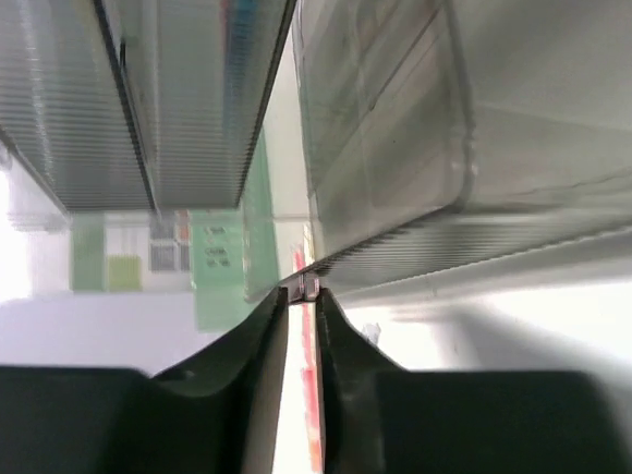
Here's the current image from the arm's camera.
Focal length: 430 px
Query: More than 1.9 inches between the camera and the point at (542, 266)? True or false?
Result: True.
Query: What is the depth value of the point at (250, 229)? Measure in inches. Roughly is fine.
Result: 18
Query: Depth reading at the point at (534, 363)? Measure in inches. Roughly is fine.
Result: 4
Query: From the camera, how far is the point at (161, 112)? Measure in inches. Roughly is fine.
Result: 6
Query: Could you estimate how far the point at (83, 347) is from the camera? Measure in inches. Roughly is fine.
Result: 33
